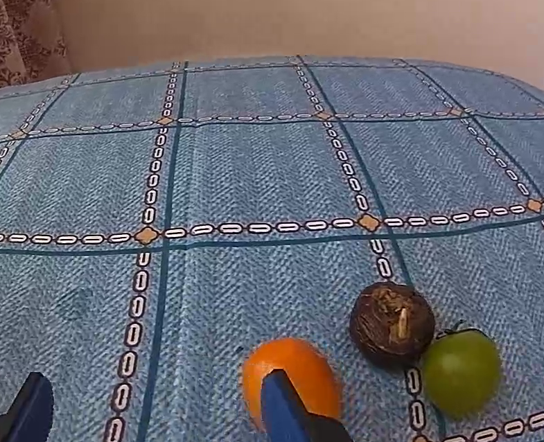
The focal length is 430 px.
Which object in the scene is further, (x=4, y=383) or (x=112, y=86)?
(x=112, y=86)

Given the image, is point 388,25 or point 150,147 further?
point 388,25

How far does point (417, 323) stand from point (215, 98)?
0.271 meters

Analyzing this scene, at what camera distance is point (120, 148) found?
0.297 metres

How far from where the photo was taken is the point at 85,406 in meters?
0.155

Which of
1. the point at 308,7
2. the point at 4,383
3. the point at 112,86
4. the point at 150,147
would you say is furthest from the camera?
the point at 308,7

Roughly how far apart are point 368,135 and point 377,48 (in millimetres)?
928

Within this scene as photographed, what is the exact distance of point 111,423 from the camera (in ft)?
0.494

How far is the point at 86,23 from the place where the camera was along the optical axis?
3.248 ft

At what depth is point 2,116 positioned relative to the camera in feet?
1.142

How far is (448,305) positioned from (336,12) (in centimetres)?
103.2

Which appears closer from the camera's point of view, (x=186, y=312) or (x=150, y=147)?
(x=186, y=312)

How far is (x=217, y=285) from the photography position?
210 mm

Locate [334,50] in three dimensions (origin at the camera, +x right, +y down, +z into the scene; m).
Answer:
(0.193, -0.467, 1.113)

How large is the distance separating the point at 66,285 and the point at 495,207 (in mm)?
267

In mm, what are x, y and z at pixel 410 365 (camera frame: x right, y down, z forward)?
(66, 62, 179)

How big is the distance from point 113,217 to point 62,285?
5.7 cm

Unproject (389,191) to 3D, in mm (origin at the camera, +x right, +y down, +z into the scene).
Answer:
(76, -20, 267)

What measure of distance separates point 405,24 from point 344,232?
41.61 inches

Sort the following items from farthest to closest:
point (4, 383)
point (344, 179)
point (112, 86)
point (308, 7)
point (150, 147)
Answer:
point (308, 7) → point (112, 86) → point (150, 147) → point (344, 179) → point (4, 383)

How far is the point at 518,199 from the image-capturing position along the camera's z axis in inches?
10.32

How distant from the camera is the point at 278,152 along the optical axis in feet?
0.969

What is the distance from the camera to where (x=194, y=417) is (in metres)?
0.156
